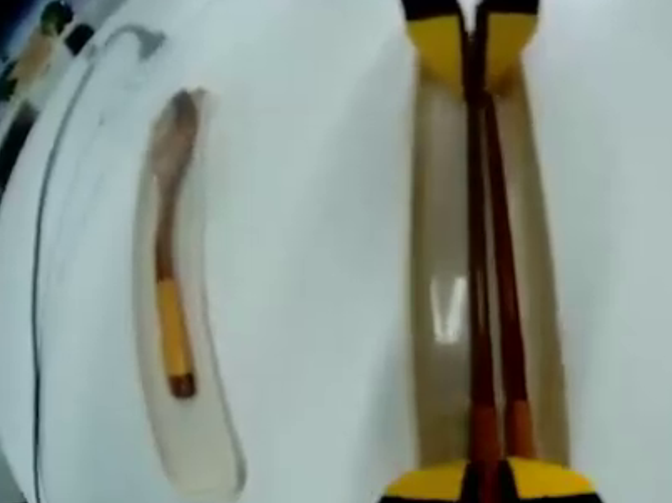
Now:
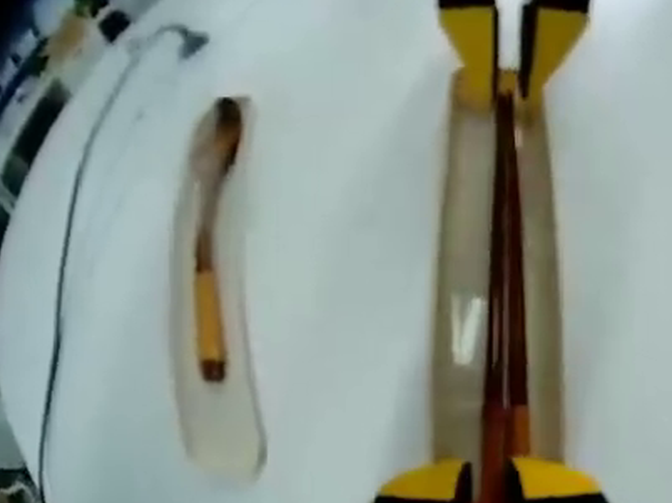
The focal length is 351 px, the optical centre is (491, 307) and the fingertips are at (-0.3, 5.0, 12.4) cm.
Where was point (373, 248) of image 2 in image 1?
[340, 236]
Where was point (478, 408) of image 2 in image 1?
[466, 407]
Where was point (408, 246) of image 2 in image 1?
[378, 231]
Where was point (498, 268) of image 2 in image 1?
[480, 251]
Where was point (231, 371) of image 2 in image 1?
[201, 386]
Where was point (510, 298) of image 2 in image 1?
[499, 281]
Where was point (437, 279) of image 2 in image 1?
[412, 264]
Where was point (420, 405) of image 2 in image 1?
[402, 407]
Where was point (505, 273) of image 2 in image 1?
[489, 255]
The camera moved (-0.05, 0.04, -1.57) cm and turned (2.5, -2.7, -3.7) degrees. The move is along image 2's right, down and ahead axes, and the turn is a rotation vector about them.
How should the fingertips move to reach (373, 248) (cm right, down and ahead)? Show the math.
Same point in image 1: (340, 236)
Lens distortion: too large to triangulate
Depth by eye: about 15.6 cm
Right of the camera: about -5.5 cm
Down from the camera: about -2.8 cm
Offset = (right, down, depth) - fingertips = (-5.5, -2.8, 15.6) - (-0.3, 5.0, 12.4) = (-5.2, -7.8, 3.2) cm
Between the fingers? no
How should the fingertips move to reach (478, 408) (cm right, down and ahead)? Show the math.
Same point in image 1: (466, 407)
Lens distortion: small
Without the rotation = (466, 407) rotated by (-2.5, 2.7, 3.7) degrees = (475, 422)
Parallax in y = 422 - 408 = 14 px
Pixels from centre = 422 - 307 = 115 px
Depth = (focal length * move down - pixels from centre * move ahead) / parallax = (351 * 0.04 - 115 * (-1.57)) / 14 = (14.04 - (-180.55)) / 14 = 194.59 / 14 = 13.9 cm
Right of the camera = (x - centre x) * depth / focal length = (478 - 491) * 13.9 / 351 = -0.5 cm
Down from the camera = (y - centre y) * depth / focal length = (408 - 307) * 13.9 / 351 = 4.0 cm
Offset = (right, down, depth) - fingertips = (-0.5, 4.0, 13.9) - (-0.3, 5.0, 12.4) = (-0.2, -1.0, 1.5) cm
Between the fingers? maybe
